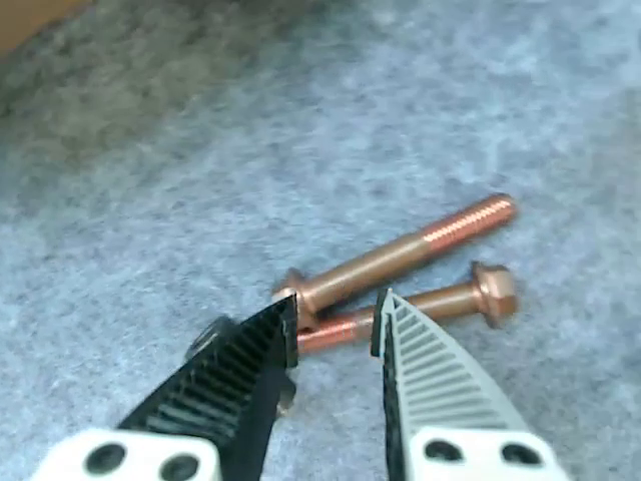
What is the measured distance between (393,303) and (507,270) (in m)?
0.03

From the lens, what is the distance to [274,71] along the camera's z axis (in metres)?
0.12

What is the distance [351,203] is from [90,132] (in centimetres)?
7.7

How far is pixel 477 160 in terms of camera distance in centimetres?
12.8

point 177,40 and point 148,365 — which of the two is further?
point 148,365

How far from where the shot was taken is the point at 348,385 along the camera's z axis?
0.15m

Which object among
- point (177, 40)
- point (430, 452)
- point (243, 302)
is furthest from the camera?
point (243, 302)

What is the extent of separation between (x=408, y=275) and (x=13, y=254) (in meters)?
0.12

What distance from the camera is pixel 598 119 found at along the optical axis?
0.12 meters

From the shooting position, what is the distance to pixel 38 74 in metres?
0.12

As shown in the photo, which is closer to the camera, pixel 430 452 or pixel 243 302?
pixel 430 452

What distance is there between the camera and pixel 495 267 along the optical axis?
0.13 metres

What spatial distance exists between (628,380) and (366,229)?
0.326 ft

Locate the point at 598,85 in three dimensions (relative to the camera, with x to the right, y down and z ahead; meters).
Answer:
(0.074, -0.041, 0.121)

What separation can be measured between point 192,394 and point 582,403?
0.13 metres

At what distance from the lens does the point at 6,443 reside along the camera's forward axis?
0.16m

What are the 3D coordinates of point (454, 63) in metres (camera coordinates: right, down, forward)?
(0.036, -0.047, 0.121)

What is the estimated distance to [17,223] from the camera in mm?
136

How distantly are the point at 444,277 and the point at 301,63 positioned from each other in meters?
0.07

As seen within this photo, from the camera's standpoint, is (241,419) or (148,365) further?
(148,365)

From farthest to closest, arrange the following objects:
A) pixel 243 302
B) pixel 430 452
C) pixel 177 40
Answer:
pixel 243 302
pixel 177 40
pixel 430 452

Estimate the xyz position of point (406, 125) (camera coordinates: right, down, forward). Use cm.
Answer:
(2.4, -3.2, 12.5)

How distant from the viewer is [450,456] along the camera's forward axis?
0.08 meters
